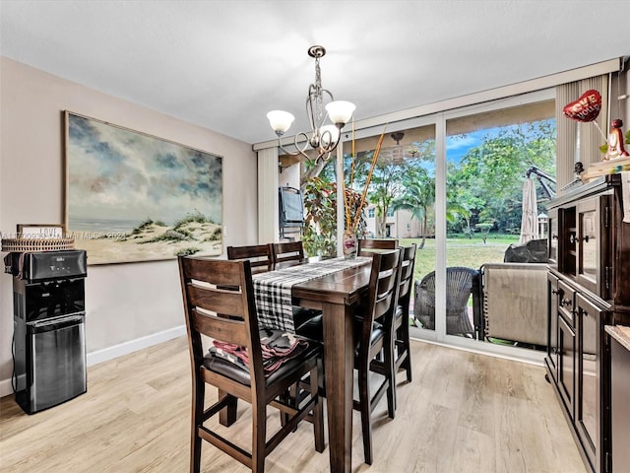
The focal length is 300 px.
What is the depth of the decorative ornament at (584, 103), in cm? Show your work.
Edges: (563, 108), (601, 108)
Physical size ≈ 24.1 cm
Apparent size = 601 − 563 = 38 px
Depth = focal length × physical size ÷ apparent size = 300 × 24.1 ÷ 38 = 190.3 cm
